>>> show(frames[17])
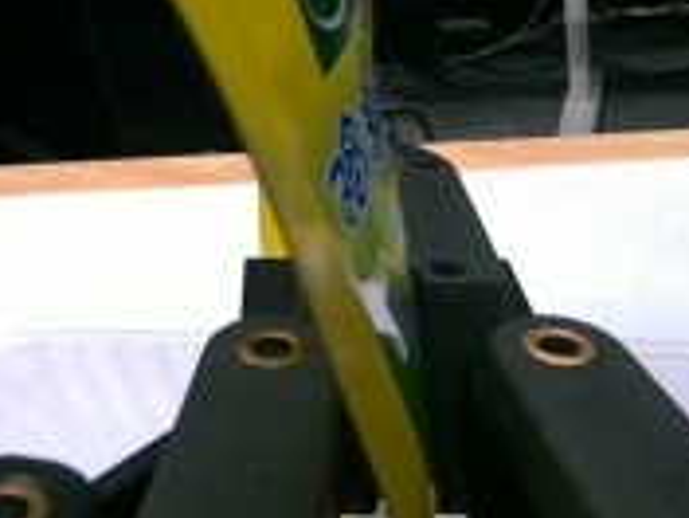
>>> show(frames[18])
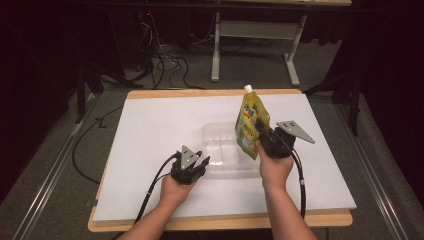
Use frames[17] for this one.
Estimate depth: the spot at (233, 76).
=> Roughly 57mm from the viewpoint.
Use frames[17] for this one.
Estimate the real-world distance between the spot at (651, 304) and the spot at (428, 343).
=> That's roughly 285mm.
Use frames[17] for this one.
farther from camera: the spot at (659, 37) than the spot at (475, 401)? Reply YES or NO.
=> YES
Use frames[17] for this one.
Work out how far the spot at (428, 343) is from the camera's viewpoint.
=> About 85mm.
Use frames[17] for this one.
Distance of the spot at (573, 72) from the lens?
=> Roughly 1646mm.
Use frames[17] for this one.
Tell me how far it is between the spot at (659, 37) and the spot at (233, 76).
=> I'd say 2034mm.
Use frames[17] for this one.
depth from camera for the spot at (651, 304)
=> Estimated at 346mm.
